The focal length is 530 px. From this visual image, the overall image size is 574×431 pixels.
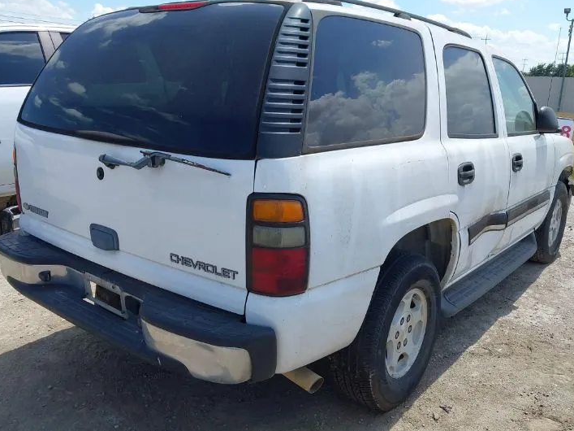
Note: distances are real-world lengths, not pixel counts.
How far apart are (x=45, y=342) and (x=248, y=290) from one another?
6.70 ft

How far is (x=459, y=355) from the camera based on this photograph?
3.51 metres

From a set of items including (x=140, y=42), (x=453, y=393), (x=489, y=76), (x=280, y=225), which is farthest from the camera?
(x=489, y=76)

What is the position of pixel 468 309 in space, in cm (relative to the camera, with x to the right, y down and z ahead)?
(145, 75, 425)

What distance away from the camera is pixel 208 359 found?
6.82ft

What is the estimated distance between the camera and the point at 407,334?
2.90m

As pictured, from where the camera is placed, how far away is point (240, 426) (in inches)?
107

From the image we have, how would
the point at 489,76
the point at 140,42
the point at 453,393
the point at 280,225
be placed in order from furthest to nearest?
the point at 489,76 > the point at 453,393 > the point at 140,42 > the point at 280,225

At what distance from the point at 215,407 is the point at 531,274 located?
11.7 ft

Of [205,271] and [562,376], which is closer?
[205,271]

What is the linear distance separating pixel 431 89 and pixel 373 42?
51 centimetres

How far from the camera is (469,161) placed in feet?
10.2

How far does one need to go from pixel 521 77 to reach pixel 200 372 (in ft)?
12.3

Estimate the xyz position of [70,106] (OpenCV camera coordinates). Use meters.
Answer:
(-1.11, -0.56, 2.75)

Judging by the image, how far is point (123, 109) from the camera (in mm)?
2452

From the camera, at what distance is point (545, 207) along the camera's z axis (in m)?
4.74

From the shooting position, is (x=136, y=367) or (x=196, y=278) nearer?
(x=196, y=278)

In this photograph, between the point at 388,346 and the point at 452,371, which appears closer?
the point at 388,346

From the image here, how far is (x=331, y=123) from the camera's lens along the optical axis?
225 cm

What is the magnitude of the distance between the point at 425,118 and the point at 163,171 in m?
1.43

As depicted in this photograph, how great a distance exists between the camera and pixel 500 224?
3625 mm

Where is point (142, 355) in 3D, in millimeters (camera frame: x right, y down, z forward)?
(-604, 585, 2262)

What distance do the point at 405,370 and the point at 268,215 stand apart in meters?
1.42
